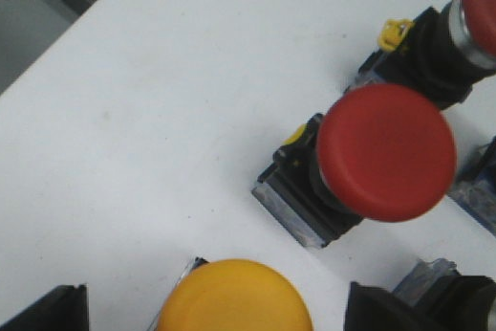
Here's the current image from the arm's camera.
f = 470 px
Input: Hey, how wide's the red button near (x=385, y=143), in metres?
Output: around 0.038 m
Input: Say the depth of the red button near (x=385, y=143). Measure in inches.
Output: around 4.9 in
